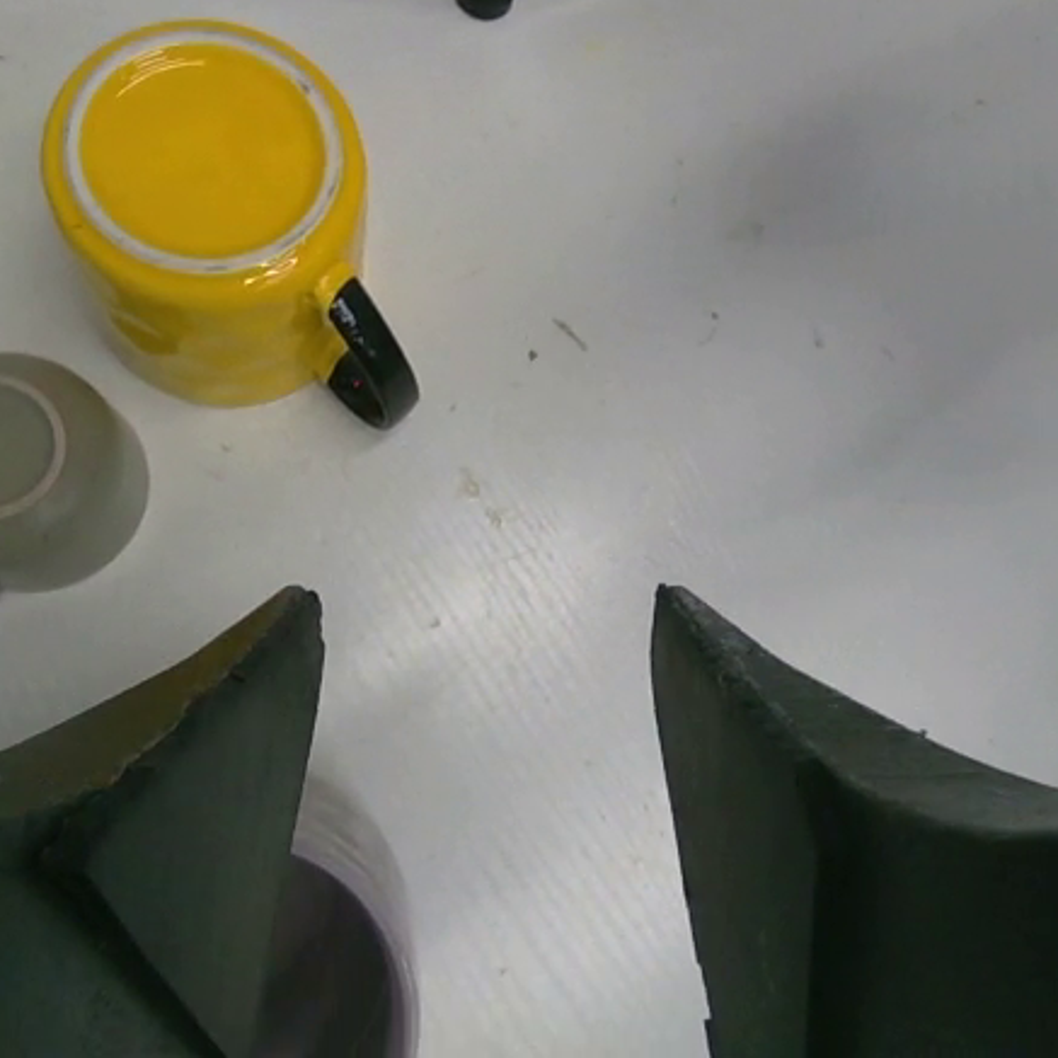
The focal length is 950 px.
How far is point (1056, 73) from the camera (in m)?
0.411
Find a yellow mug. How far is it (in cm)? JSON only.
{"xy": [202, 148], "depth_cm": 24.5}
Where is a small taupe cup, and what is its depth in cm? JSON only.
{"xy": [13, 470], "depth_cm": 24.9}
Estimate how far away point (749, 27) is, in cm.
38.5
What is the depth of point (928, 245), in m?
0.380
